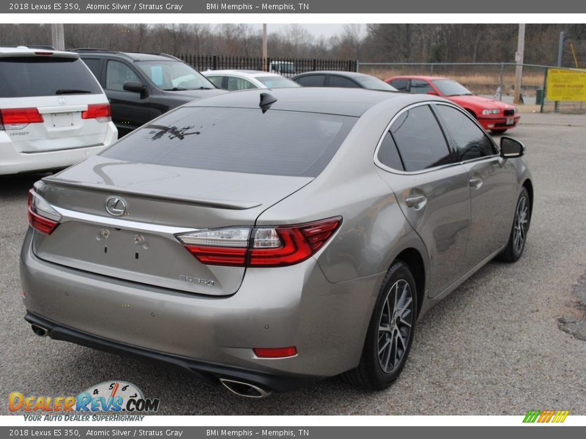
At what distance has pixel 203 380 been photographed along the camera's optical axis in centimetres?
284

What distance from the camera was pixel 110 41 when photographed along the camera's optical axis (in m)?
28.9

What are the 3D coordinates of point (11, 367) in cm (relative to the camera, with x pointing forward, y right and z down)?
(367, -160, 84)

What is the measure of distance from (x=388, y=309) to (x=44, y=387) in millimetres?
1882

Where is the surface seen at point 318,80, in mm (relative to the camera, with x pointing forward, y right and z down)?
(15586, 610, -3346)

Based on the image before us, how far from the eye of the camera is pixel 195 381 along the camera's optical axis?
356 cm

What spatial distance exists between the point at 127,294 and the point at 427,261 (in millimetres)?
1769

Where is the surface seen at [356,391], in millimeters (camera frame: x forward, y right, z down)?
(3459, 338, 922)

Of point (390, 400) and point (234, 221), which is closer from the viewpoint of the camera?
point (234, 221)

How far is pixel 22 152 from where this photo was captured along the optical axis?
24.7 feet

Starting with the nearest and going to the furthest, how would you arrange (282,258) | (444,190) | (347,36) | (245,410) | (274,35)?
(282,258) < (245,410) < (444,190) < (274,35) < (347,36)

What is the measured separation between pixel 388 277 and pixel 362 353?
41cm

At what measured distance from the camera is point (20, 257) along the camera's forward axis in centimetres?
341

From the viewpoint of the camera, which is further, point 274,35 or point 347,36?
point 347,36

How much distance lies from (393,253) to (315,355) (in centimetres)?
71

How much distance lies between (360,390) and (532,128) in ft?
56.4

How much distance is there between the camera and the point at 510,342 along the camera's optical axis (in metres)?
4.14

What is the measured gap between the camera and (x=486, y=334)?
426 centimetres

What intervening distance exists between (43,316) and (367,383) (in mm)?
1681

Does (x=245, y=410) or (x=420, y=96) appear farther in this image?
(x=420, y=96)

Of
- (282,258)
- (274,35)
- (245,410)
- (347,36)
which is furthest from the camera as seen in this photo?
(347,36)

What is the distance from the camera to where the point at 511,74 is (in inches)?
1939

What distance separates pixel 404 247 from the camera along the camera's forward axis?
343cm
